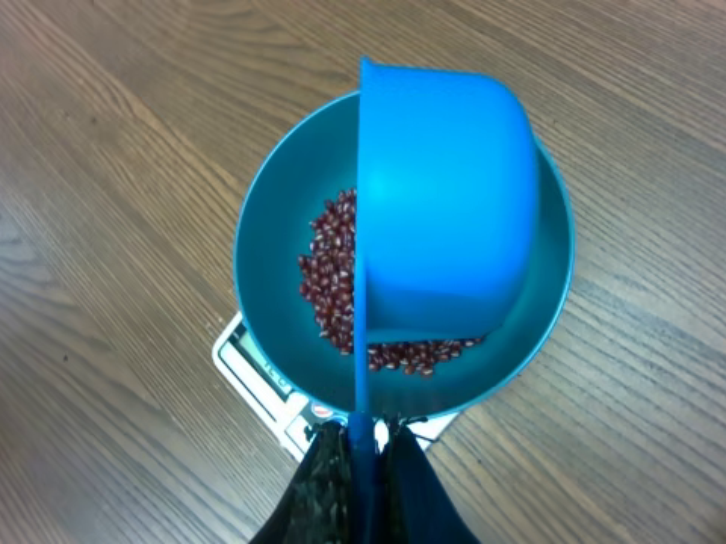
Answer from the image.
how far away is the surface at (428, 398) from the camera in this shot 9.8 inches
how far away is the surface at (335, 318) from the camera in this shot 11.3 inches
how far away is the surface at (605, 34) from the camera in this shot 12.9 inches
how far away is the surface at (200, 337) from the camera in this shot 14.7 inches
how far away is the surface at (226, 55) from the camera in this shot 16.3 inches
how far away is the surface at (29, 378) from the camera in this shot 16.2 inches
